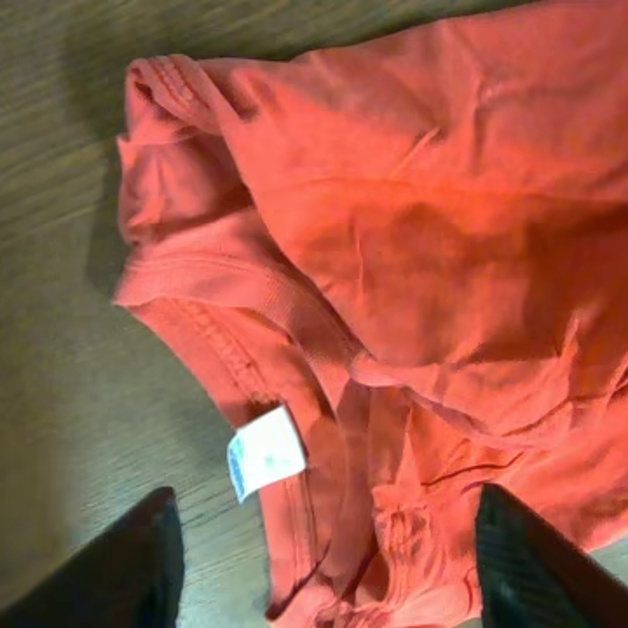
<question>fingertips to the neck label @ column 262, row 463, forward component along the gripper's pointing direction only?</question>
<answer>5.2 inches</answer>
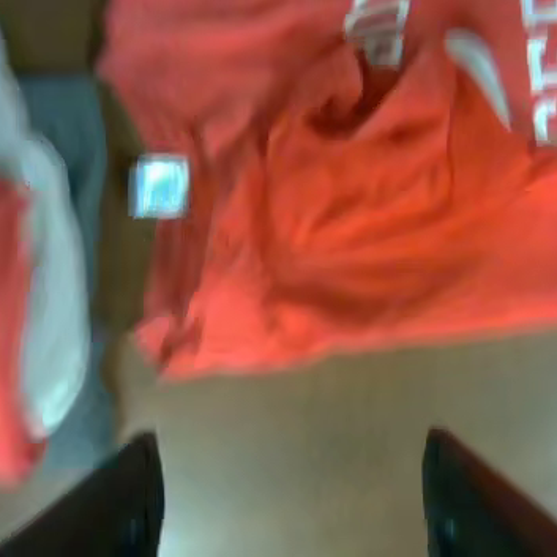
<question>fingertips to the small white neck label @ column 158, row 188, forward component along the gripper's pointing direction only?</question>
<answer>10.7 inches</answer>
